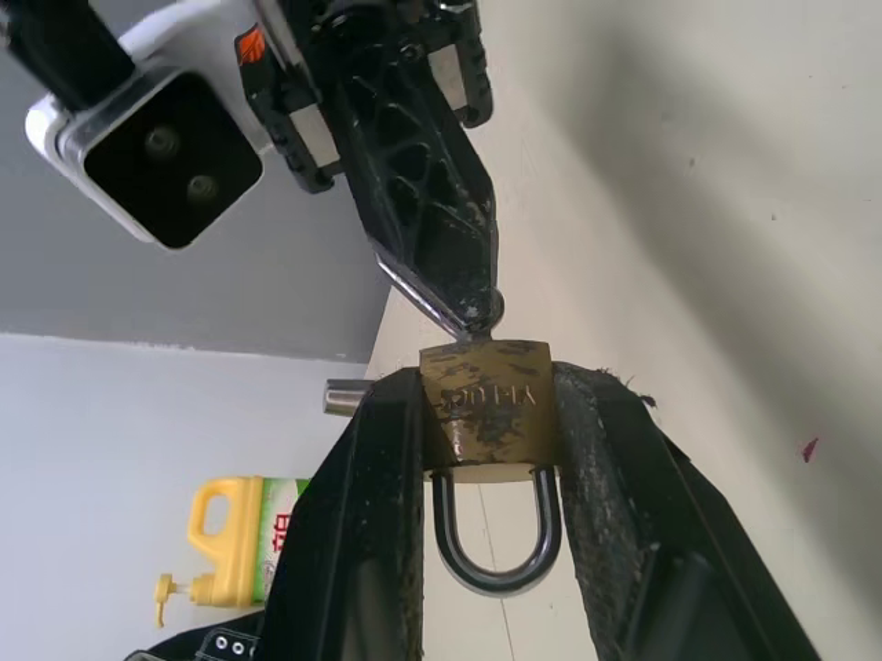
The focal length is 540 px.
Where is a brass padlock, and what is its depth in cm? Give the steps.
Location: (494, 433)
Edges: (488, 339), (496, 595)
Apparent span = √((496 − 488)² + (595 − 339)²) = 256 px
Real span ≈ 4.3 cm
Distance from the camera = focal length × real span ÷ apparent span = 540 × 4.3 ÷ 256 = 9.1 cm
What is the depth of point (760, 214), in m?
0.16
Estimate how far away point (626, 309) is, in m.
0.22
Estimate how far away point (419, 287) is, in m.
0.11
